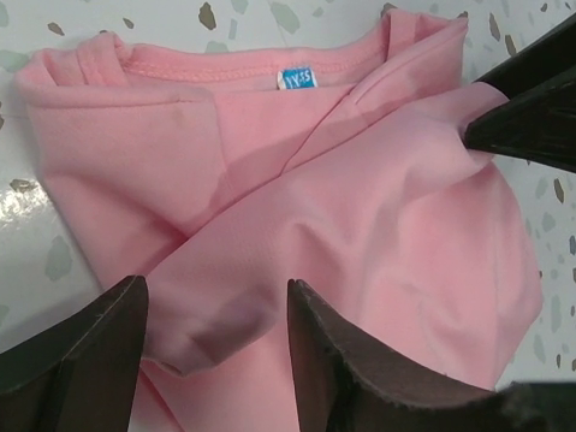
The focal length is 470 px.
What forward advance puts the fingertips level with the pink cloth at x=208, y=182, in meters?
Around 0.050m.

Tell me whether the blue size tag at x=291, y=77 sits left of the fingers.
No.

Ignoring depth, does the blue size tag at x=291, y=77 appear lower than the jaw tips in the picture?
No.

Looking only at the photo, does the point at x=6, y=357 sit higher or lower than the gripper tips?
Lower.

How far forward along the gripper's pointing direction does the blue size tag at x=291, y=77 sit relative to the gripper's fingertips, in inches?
Around 4.9in.

